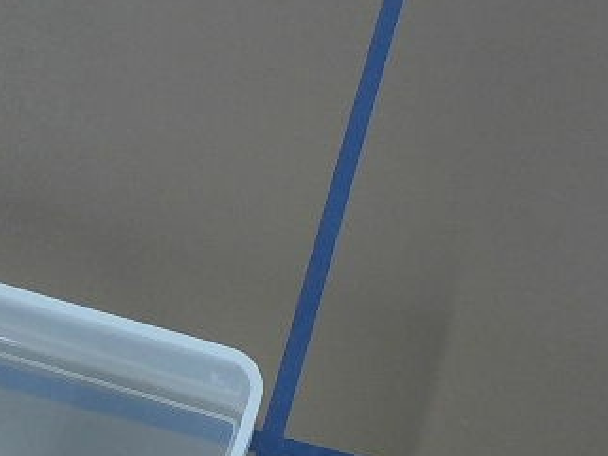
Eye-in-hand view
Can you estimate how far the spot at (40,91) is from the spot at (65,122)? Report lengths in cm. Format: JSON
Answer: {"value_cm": 2}
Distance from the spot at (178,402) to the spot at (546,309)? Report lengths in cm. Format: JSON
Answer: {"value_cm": 18}
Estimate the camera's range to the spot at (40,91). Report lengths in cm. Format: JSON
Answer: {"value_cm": 45}
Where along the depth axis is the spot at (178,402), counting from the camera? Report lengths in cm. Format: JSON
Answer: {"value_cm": 40}
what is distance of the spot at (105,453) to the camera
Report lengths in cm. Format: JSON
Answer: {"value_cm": 40}
